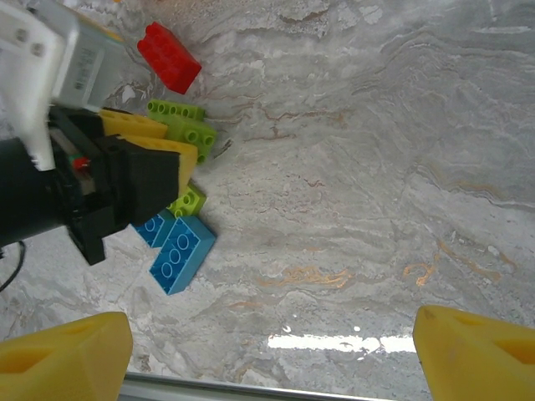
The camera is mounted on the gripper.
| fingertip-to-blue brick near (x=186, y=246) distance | 19.0 centimetres |
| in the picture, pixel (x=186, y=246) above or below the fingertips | above |
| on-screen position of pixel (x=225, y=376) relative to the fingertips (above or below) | below |
